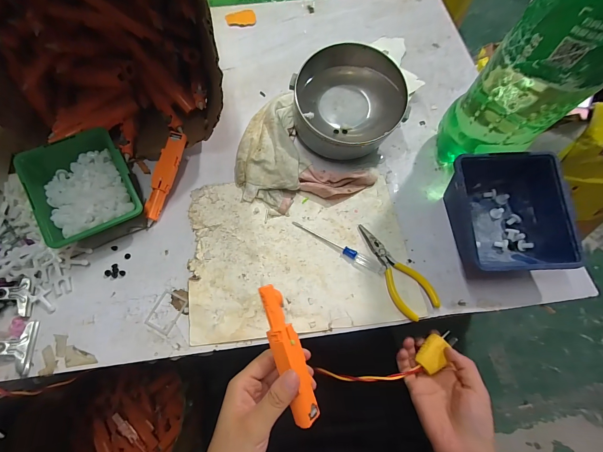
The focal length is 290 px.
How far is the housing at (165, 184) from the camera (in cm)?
38.2
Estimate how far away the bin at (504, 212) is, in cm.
35.2
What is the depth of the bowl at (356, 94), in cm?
39.7
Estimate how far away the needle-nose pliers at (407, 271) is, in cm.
35.5
